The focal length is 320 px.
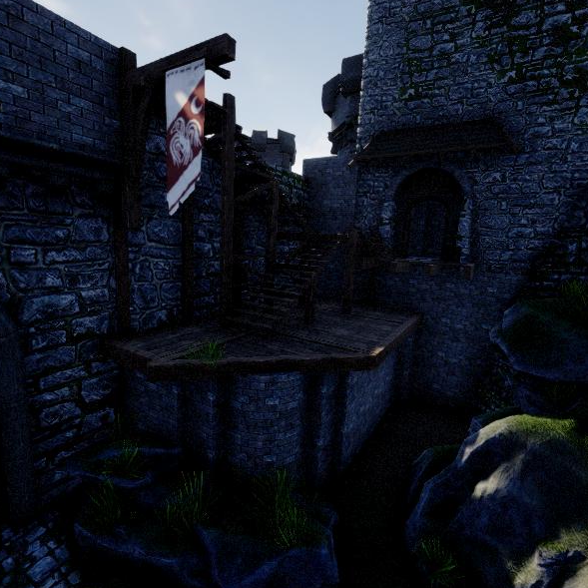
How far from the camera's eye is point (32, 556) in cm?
649

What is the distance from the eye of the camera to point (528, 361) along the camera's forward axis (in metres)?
8.32

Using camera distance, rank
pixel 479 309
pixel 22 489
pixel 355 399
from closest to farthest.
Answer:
1. pixel 22 489
2. pixel 355 399
3. pixel 479 309

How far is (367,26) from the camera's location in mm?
14342

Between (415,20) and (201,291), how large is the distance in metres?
14.0

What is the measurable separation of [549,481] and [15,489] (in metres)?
11.2

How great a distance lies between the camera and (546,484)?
627 cm

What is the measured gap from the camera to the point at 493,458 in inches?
272

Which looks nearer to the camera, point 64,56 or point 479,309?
point 64,56

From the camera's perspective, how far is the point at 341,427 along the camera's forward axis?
9.17 metres

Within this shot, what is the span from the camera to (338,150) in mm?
22306

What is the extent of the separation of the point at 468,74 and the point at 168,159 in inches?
489

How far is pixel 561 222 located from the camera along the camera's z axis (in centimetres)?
1154

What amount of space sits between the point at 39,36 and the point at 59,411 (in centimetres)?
800

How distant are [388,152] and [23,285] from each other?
1334 centimetres

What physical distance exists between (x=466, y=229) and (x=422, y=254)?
675 centimetres

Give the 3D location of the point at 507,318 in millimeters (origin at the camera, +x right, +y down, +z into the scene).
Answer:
(6493, 767, 9822)

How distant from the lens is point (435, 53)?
12991 millimetres

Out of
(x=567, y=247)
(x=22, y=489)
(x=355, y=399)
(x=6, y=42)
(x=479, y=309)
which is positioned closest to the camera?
(x=6, y=42)

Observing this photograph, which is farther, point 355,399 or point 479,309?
point 479,309

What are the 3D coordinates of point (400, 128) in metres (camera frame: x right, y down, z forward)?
(4.61, -7.18, 13.96)

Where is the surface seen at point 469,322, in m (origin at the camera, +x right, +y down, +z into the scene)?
(7.23, 1.20, 13.28)
